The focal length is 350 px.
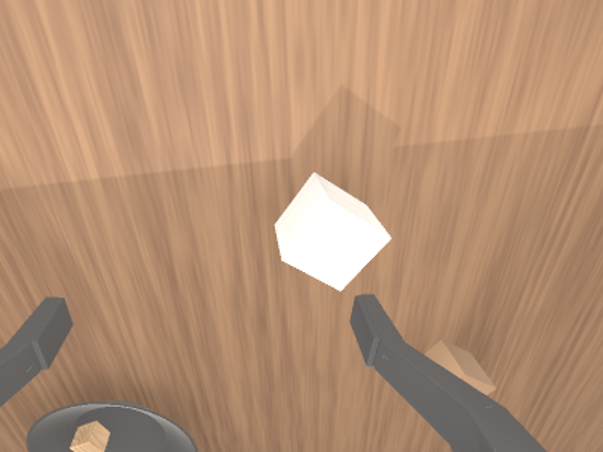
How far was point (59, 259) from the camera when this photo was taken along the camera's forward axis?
0.716ft

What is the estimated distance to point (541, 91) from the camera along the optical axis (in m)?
0.23

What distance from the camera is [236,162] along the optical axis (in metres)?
0.21

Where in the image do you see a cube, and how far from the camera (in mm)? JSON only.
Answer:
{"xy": [89, 440], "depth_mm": 279}

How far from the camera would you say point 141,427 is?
309 millimetres

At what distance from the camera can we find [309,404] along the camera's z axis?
1.094 ft

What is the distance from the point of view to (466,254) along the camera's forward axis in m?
0.28

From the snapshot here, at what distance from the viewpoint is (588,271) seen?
30.2cm

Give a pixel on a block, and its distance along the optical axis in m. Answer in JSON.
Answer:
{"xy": [328, 233], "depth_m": 0.196}
